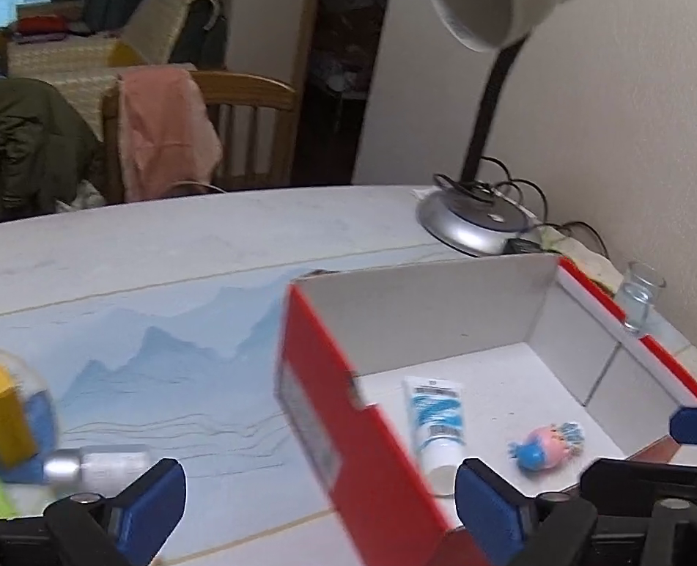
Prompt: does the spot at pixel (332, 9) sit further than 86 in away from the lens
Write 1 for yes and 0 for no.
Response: 1

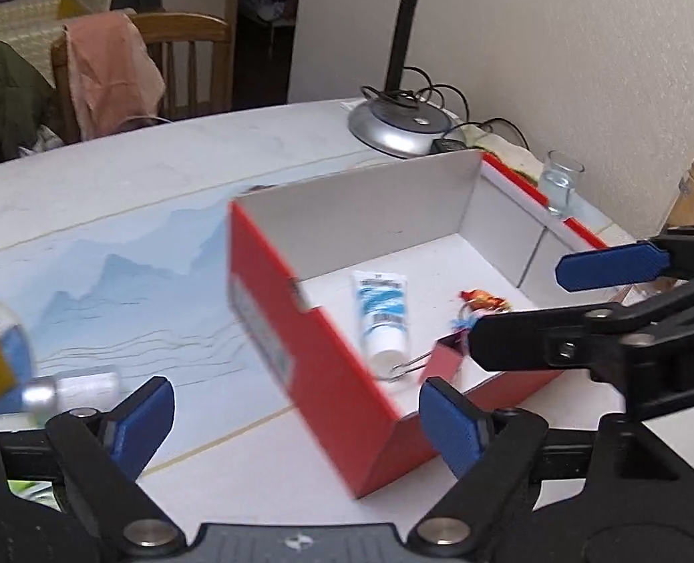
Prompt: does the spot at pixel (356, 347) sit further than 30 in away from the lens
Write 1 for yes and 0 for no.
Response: 0

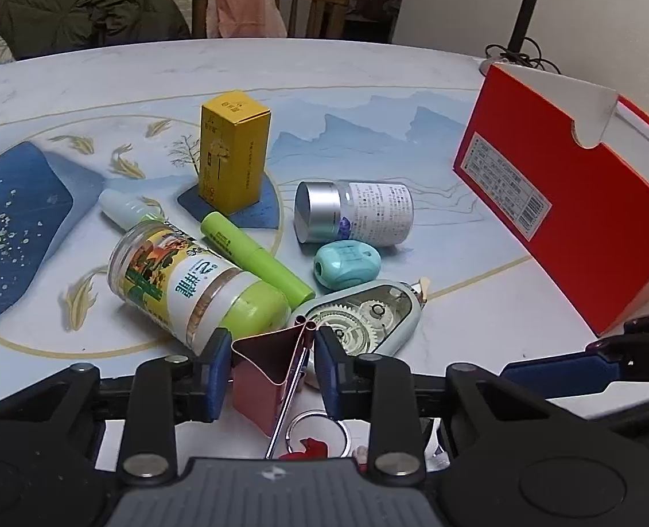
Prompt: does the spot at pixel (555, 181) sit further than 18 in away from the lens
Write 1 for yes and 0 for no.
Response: 0

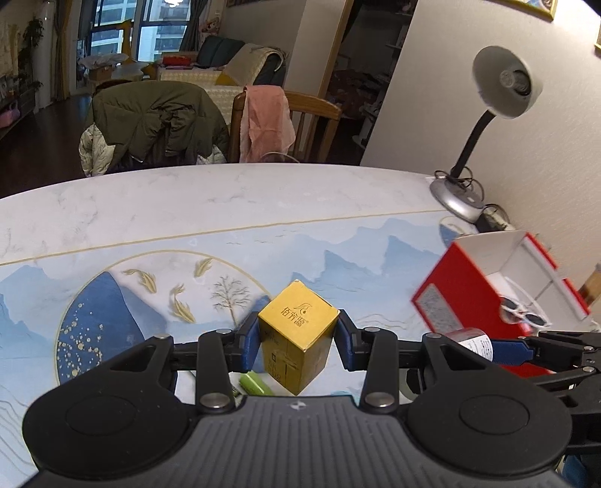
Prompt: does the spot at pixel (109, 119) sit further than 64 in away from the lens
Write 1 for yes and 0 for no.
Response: 0

